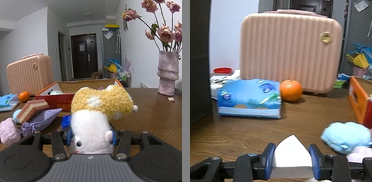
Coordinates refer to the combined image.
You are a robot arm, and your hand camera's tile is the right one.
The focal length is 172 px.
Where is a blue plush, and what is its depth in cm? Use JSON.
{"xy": [347, 136], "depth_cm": 26.2}
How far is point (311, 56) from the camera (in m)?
0.473
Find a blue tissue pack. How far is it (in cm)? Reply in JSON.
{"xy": [250, 98], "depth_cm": 33.8}
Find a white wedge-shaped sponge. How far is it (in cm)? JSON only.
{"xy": [291, 156], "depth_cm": 13.5}
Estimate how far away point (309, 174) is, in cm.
13.0
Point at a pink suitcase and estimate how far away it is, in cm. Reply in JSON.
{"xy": [289, 52], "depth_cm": 47.7}
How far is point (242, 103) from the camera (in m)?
0.336
